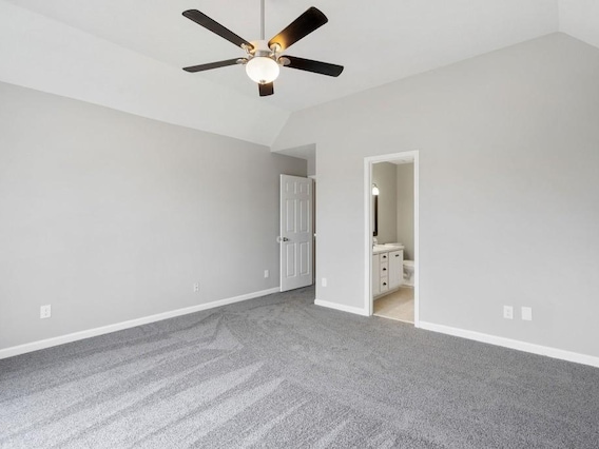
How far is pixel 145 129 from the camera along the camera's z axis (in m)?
3.80

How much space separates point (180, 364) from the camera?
2.72 metres

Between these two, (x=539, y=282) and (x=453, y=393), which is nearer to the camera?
(x=453, y=393)

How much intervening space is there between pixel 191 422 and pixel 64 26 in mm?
3239

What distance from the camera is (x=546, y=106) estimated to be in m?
2.79

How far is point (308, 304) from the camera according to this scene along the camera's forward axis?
15.1ft

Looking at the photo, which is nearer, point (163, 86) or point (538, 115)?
point (538, 115)

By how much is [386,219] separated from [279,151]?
8.20ft

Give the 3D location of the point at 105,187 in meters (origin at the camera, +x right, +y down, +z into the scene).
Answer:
(-2.14, -0.41, 3.50)

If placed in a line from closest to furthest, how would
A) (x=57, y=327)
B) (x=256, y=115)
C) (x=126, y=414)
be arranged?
(x=126, y=414) < (x=57, y=327) < (x=256, y=115)

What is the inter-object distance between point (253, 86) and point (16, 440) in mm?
3777

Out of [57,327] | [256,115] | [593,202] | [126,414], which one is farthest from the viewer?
[256,115]

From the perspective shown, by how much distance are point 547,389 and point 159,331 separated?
11.9ft

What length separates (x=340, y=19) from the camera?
253 cm

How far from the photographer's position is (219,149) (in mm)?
4568

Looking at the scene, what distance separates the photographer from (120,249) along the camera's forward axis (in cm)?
363

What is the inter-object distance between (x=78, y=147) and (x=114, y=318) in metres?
1.91

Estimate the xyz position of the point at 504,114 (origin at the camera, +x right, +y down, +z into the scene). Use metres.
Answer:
(2.00, -1.07, 3.00)

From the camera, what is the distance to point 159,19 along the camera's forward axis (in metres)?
2.55

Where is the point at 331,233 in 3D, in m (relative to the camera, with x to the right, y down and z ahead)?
(0.46, 0.13, 4.41)

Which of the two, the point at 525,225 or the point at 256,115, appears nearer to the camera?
the point at 525,225

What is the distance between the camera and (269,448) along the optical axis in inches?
67.1

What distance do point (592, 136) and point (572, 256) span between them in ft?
3.40
